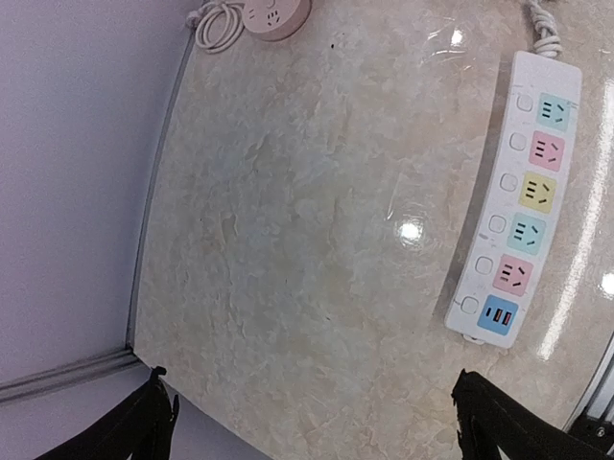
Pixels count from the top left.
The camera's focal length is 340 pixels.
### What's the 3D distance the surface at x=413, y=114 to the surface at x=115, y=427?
37.9 cm

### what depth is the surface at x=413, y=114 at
35.4 cm

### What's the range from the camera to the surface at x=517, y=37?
29.1 cm

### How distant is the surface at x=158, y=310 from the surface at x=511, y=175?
57.3 cm

